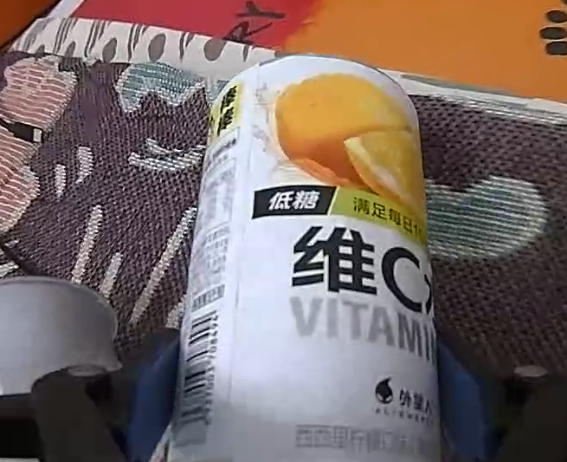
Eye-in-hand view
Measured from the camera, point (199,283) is one hundred thirty-nine millimetres away.
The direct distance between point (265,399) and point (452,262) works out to one hundred thirty-six millimetres.
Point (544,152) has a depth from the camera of two hundred twenty-four millimetres.
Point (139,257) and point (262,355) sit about one hundred eighty-two millimetres from each other.
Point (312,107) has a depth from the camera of one hundred fifty millimetres.
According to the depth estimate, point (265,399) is one hundred sixteen millimetres from the camera.
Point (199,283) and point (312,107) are forty-nine millimetres apart.
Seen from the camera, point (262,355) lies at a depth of one hundred twenty millimetres.
